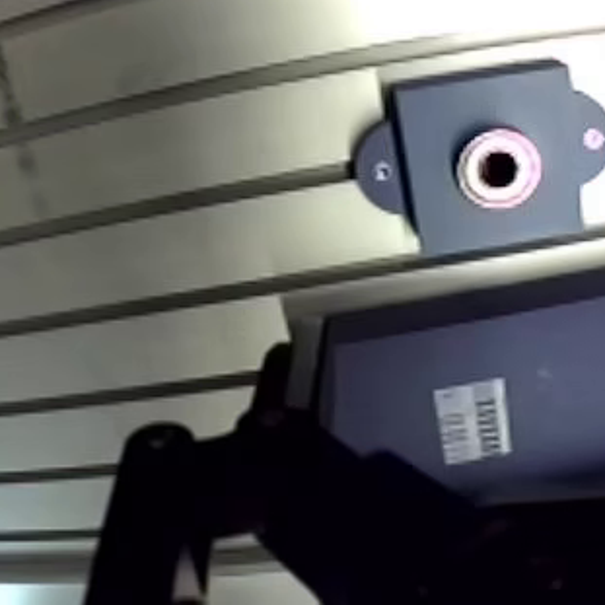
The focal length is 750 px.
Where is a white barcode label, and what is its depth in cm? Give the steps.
Pixel: (475, 423)
Edges: (439, 427), (506, 416)
Span in pixels = √((506 − 439)² + (427 − 416)²) = 68 px
Physical span ≈ 3.6 cm
Depth = focal length × physical span / span in pixels = 750 × 3.6 / 68 = 39.7 cm
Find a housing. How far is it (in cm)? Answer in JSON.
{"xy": [430, 205], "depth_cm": 31.8}
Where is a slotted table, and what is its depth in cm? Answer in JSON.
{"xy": [51, 166], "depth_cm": 33.0}
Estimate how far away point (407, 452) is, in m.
0.391
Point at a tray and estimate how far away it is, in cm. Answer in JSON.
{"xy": [596, 351], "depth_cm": 37.2}
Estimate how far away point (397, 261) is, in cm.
36.3
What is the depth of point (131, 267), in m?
0.351
